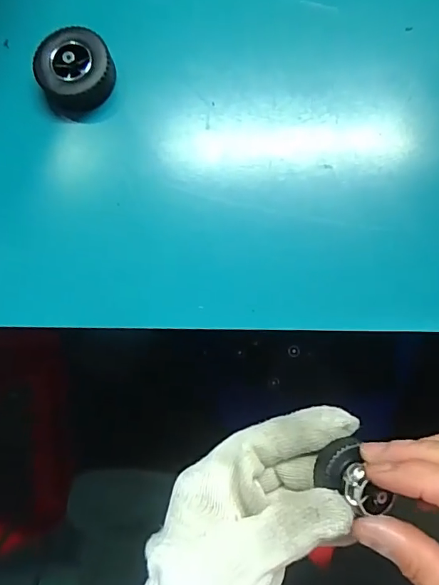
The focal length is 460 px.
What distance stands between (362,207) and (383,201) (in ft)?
0.094

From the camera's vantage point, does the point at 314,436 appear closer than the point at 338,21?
Yes

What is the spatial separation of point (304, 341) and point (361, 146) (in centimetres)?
45.9

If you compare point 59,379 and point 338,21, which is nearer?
point 338,21

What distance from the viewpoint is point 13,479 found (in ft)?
2.100

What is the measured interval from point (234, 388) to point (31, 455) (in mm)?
383

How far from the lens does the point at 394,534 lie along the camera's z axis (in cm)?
20.5

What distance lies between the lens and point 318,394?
0.910 m

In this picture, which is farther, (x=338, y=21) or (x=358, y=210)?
(x=358, y=210)

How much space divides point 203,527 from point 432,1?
477 millimetres

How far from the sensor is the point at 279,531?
21.2 cm

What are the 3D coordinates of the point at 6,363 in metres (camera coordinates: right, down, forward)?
(-0.296, 0.098, 0.642)

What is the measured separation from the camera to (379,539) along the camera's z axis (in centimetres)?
20.7

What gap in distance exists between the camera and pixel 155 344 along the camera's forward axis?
84.2cm

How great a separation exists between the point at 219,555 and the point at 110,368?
600 millimetres

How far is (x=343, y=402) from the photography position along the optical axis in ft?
2.976

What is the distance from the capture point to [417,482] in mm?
191

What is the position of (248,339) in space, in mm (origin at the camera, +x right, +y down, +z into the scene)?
(57, 94, 913)

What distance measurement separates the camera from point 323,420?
0.771 feet

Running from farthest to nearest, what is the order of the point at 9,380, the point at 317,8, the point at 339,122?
1. the point at 9,380
2. the point at 339,122
3. the point at 317,8

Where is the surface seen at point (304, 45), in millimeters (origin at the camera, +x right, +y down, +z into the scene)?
(87, -251, 471)

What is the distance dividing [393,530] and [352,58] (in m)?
0.448

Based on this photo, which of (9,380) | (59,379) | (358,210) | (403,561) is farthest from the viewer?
(59,379)
